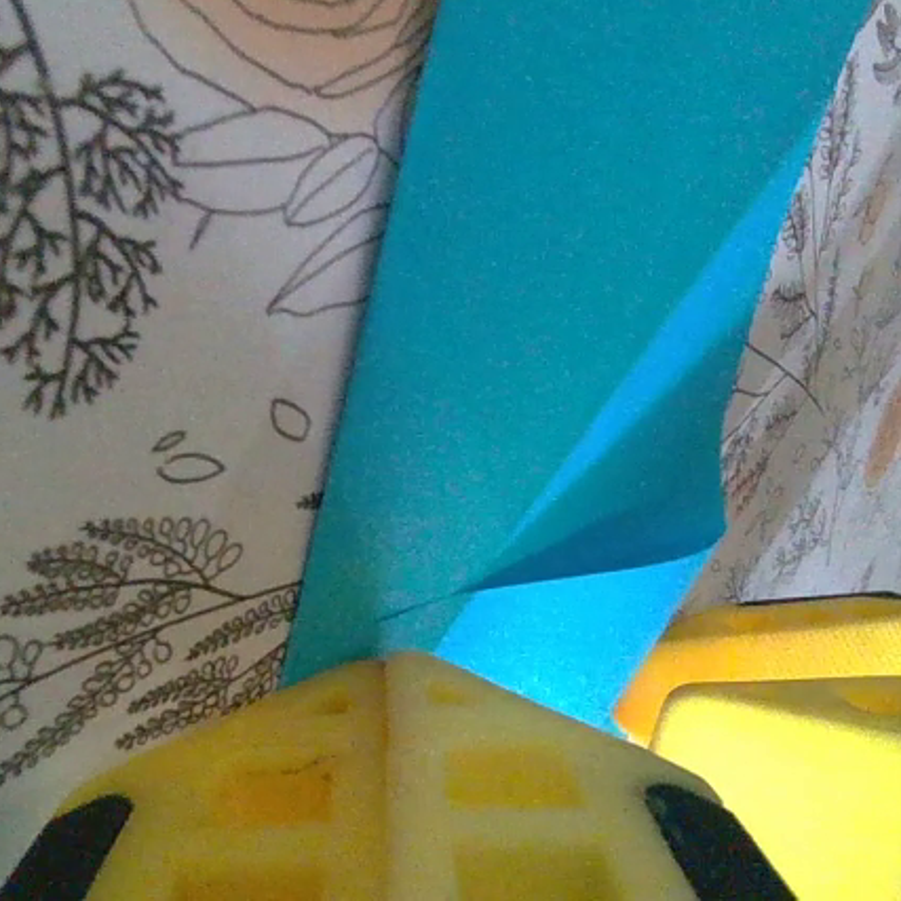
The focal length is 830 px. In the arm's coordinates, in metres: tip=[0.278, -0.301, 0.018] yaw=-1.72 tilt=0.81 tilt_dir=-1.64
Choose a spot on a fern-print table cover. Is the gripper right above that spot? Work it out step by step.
Fern-print table cover: pixel (43, 163)
Where the gripper would land: (375, 688)
Error right in the picture ≈ -0.028 m
Error up in the picture ≈ 0.061 m
Picture right, in the arm's axes = (cos(yaw), sin(yaw)) = (cos(-1.72), sin(-1.72)) = (-0.149, -0.989)
Picture up, in the arm's axes = (-sin(yaw), cos(yaw)) = (0.989, -0.149)
Move = error right × picture right + error up × picture up = -0.028 × (-0.149, -0.989) + 0.061 × (0.989, -0.149) = (0.065, 0.019) m
New position = tip + move = (0.278, -0.301) + (0.065, 0.019) = (0.343, -0.282) m
Distance to move = √(0.065² + 0.019²) = 0.068 m
Lined up (within 0.02 m)? 0.068 ≥ 0.02, so no
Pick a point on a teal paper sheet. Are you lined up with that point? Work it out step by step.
Teal paper sheet: pixel (640, 47)
Where the gripper would land: (375, 688)
Error right in the picture ≈ 0.035 m
Error up in the picture ≈ 0.068 m
Picture right, in the arm's axes = (cos(yaw), sin(yaw)) = (cos(-1.72), sin(-1.72)) = (-0.149, -0.989)
Picture up, in the arm's axes = (-sin(yaw), cos(yaw)) = (0.989, -0.149)
Move = error right × picture right + error up × picture up = 0.035 × (-0.149, -0.989) + 0.068 × (0.989, -0.149) = (0.062, -0.045) m
New position = tip + move = (0.278, -0.301) + (0.062, -0.045) = (0.340, -0.346) m
Distance to move = √(0.062² + (-0.045)²) = 0.077 m
Lined up (within 0.02 m)? 0.077 ≥ 0.02, so no
